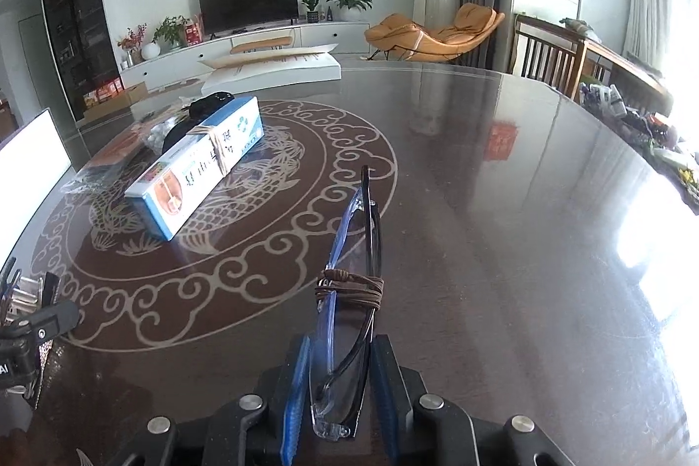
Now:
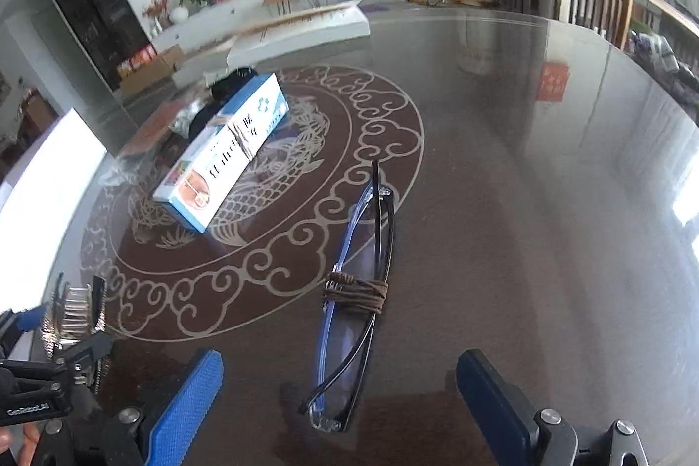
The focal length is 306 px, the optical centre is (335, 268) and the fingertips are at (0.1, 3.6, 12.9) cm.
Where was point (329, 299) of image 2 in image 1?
[325, 294]
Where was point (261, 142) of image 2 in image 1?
[235, 161]
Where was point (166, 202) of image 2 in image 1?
[140, 198]
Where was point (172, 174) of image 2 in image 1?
[148, 173]
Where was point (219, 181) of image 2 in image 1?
[193, 190]
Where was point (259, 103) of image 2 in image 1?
[240, 121]
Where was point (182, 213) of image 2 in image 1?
[153, 214]
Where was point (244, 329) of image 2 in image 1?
[215, 337]
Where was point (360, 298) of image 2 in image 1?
[358, 292]
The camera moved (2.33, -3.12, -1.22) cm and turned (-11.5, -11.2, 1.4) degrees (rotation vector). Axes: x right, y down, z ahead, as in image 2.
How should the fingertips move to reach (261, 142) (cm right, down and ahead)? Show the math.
Same point in image 1: (235, 161)
Lens distortion: small
Without the rotation = (235, 161) rotated by (11.5, 11.2, -1.4) degrees = (289, 95)
Parallax in y = 95 - 142 = -47 px
Pixels from centre = 95 - 268 = -173 px
Depth = (focal length * move down - pixels from centre * move ahead) / parallax = (306 * (-3.12) - (-173) * (-1.22)) / (-47) = (-954.72 - 211.06) / (-47) = -1165.78 / (-47) = 24.8 cm
Right of the camera ~ -6.6 cm
Down from the camera ~ -11.2 cm
From the fingertips = (right, down, depth) - fingertips = (-6.6, -11.2, 24.8) - (0.1, 3.6, 12.9) = (-6.7, -14.8, 11.9) cm
Between the fingers? no
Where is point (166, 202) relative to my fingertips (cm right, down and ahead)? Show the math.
Same point in image 1: (140, 198)
Lens distortion: noticeable, but triangulation still works here
Without the rotation = (140, 198) rotated by (11.5, 11.2, -1.4) degrees = (204, 144)
Parallax in y = 144 - 202 = -58 px
Pixels from centre = 144 - 268 = -124 px
Depth = (focal length * move down - pixels from centre * move ahead) / parallax = (306 * (-3.12) - (-124) * (-1.22)) / (-58) = (-954.72 - 151.28) / (-58) = -1106 / (-58) = 19.1 cm
Right of the camera ~ -12.1 cm
Down from the camera ~ -4.7 cm
From the fingertips = (right, down, depth) - fingertips = (-12.1, -4.7, 19.1) - (0.1, 3.6, 12.9) = (-12.2, -8.3, 6.2) cm
Between the fingers? no
